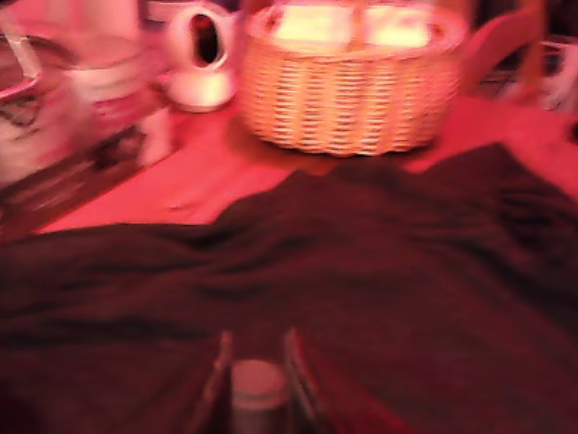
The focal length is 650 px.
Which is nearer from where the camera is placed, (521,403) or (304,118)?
(521,403)

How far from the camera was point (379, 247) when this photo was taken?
46.5 cm

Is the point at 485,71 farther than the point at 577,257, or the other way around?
the point at 485,71

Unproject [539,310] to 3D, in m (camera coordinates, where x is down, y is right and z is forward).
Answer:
(0.060, 0.160, 0.438)

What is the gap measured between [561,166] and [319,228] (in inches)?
11.95

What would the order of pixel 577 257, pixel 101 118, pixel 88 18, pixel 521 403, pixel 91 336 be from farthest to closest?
pixel 88 18 → pixel 101 118 → pixel 577 257 → pixel 91 336 → pixel 521 403

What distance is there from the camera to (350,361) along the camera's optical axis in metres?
0.41

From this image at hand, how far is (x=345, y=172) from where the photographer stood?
21.26 inches

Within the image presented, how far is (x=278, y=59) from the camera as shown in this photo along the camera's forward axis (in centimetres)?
62.4

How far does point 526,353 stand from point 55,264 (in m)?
0.31

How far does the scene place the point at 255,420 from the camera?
340 millimetres

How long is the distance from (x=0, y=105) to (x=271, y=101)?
266 millimetres

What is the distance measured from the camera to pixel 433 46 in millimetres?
628

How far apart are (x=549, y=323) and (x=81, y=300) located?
0.31 m

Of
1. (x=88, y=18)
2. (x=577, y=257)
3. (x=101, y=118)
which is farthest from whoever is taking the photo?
(x=88, y=18)

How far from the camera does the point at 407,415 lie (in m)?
0.38

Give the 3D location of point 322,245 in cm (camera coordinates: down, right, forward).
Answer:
(2.1, 2.4, 47.2)

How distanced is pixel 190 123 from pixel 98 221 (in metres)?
0.23

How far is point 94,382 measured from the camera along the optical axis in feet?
1.29

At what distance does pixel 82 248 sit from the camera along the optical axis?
46.2 centimetres

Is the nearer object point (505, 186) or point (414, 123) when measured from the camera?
point (505, 186)

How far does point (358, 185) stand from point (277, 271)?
117 mm

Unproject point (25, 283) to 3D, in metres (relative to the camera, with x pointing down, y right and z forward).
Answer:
(0.046, -0.182, 0.437)
